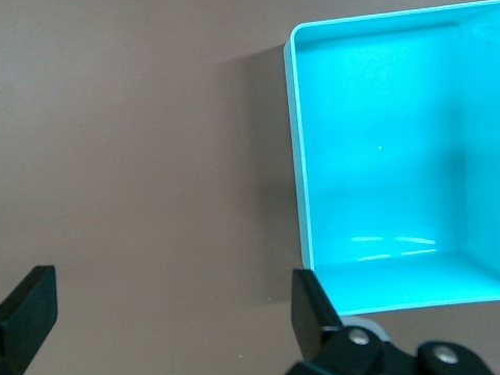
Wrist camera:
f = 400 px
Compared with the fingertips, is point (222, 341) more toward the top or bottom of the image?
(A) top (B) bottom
(B) bottom
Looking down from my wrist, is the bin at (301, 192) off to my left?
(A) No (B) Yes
(A) No
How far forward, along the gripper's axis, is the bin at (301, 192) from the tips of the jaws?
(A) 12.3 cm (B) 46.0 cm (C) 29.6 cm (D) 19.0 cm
(C) 29.6 cm
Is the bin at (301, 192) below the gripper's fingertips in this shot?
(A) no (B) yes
(A) no
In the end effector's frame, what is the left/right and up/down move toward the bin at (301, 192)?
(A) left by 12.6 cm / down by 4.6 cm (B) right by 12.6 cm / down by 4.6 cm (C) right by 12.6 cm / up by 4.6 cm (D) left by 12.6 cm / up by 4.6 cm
(B) right by 12.6 cm / down by 4.6 cm
